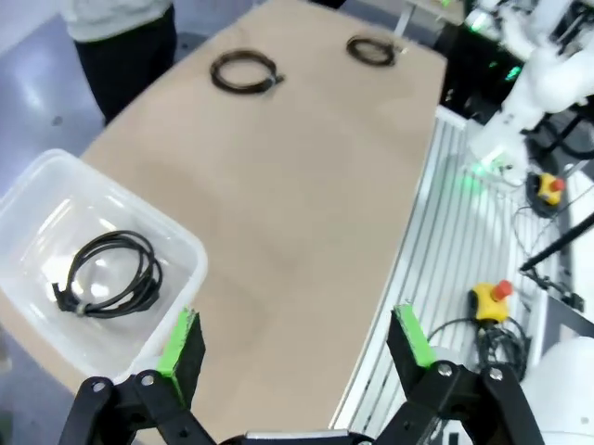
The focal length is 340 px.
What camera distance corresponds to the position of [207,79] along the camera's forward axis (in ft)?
2.235

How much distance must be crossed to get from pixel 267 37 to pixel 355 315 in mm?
727

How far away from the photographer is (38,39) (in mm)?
2004

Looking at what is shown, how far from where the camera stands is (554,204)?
854mm

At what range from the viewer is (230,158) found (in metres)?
0.588

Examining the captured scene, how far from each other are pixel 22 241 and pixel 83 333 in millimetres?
194

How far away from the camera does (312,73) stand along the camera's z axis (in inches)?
29.15

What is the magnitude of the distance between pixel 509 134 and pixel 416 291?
20.76 inches

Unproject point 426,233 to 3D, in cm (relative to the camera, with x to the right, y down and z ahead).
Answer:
(31.2, 0.9, 76.1)

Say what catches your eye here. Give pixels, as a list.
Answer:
- clear bin (190, 255)

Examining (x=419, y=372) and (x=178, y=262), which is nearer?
(x=419, y=372)

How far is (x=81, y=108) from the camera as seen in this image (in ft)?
5.595

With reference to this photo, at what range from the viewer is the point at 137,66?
785 mm

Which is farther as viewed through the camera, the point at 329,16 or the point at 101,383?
the point at 329,16

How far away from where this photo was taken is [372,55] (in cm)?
82.9

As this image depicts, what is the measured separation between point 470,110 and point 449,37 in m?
0.555

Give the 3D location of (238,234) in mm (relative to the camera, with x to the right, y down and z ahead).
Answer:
(-89, 7, 523)
